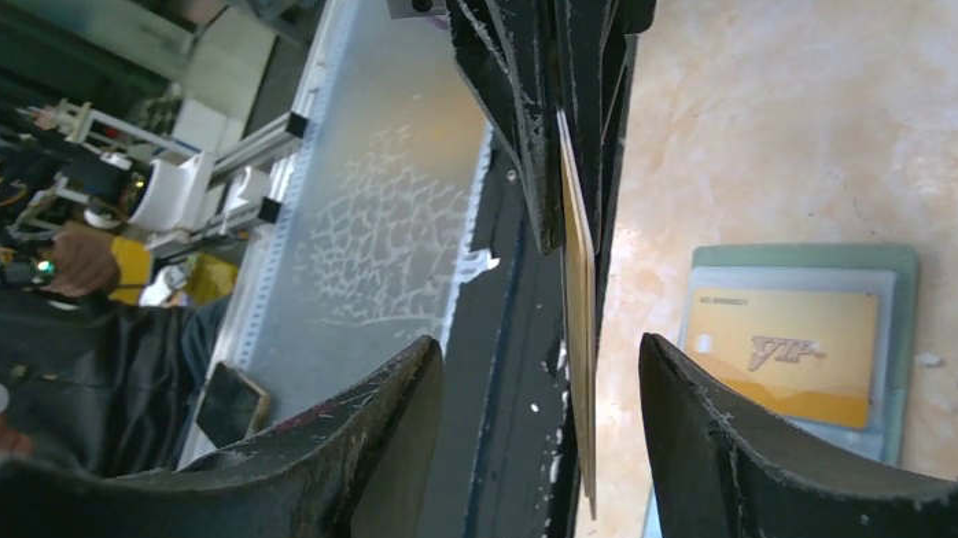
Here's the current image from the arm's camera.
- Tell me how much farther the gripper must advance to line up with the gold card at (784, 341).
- 6.1 cm
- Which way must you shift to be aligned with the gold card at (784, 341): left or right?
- right
